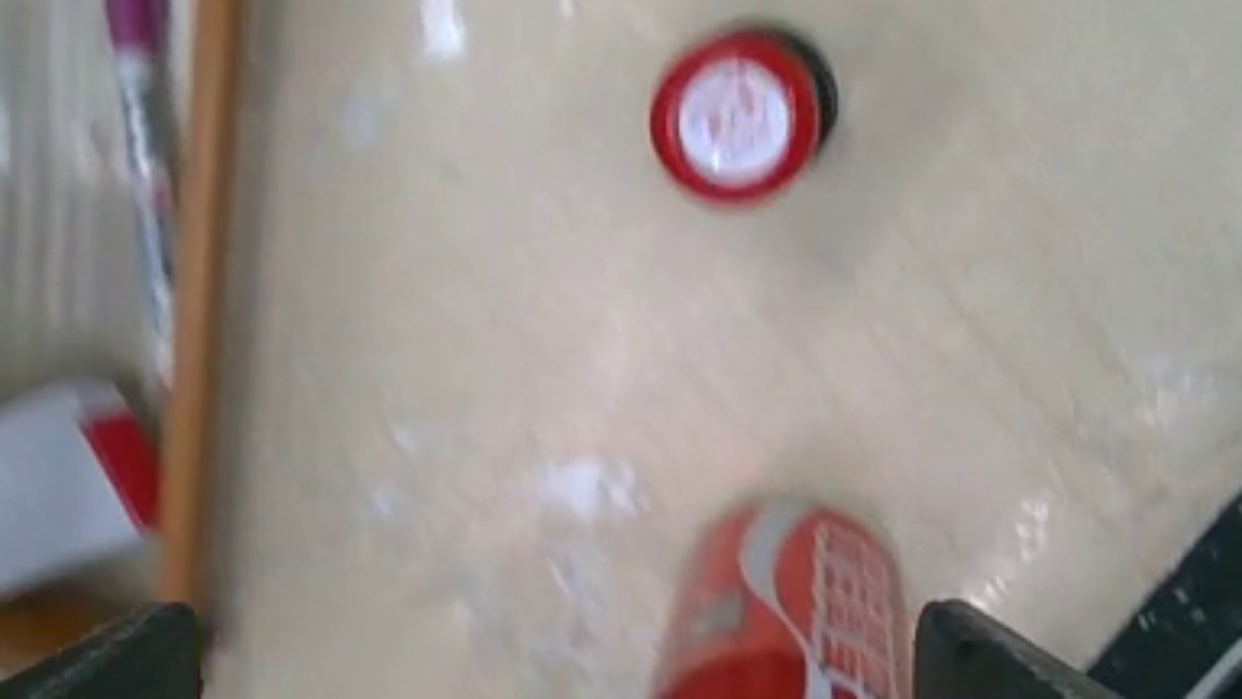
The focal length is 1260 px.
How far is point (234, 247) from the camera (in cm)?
36.6
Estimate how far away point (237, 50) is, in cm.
33.3
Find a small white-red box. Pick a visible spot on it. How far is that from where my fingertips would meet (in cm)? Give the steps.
Where the fingertips would meet: pixel (554, 631), depth: about 14.8 cm
Small white-red box: pixel (30, 490), depth: about 37.4 cm
Forward = object depth - fingertip depth = 37.4 - 14.8 = 22.6 cm
Right of the fingertips: about -16.9 cm
Down from the fingertips: about -0.3 cm
Straight-line distance = sqrt(forward^2 + right^2 + down^2) = sqrt(22.6^2 + (-16.9)^2 + (-0.3)^2) = 28.2 cm
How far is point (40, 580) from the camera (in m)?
0.399
